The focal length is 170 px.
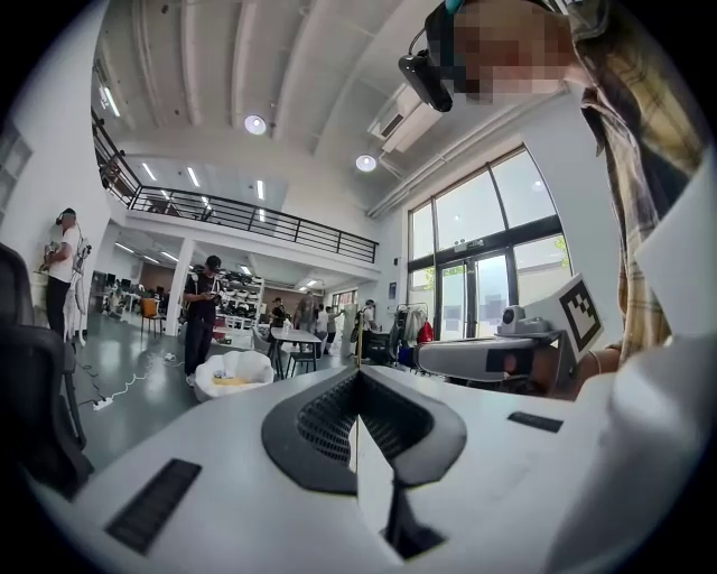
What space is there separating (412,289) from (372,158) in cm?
345.2

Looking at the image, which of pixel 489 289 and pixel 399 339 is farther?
pixel 399 339

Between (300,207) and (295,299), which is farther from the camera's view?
(295,299)

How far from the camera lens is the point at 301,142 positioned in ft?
13.687

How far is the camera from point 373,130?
3.021 m

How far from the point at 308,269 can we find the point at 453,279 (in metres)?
4.064

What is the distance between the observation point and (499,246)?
2434mm

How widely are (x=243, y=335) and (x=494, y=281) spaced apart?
6268 millimetres

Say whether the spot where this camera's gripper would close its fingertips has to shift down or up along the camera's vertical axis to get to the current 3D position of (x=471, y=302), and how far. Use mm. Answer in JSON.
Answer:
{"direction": "down", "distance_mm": 258}

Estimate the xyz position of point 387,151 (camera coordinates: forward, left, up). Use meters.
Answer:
(3.491, -0.754, 3.287)

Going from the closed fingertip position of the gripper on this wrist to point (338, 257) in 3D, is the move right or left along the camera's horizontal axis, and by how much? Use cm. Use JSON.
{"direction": "left", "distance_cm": 47.9}

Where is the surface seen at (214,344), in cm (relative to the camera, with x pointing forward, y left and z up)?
(339.0, 355.3, -148.5)

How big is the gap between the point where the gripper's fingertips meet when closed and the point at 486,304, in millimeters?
3388

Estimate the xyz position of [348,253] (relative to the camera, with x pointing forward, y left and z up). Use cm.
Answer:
(500.9, 22.1, 95.2)

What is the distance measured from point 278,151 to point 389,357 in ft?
20.675

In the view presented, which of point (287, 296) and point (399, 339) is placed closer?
point (399, 339)

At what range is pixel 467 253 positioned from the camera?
2.956m

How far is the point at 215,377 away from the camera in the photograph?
1.349 m

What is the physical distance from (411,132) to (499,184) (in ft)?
7.096

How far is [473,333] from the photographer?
2.668m

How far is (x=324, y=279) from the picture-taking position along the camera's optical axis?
5.957 metres

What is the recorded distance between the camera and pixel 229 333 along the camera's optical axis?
3.940m

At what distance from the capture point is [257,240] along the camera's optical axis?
353.9 cm

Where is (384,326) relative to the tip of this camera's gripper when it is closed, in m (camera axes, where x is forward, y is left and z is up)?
(4.300, -0.751, -1.048)

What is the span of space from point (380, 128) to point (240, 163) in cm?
393.1

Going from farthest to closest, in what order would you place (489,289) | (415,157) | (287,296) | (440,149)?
1. (287,296)
2. (415,157)
3. (440,149)
4. (489,289)

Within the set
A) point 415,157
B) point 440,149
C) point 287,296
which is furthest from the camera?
point 287,296
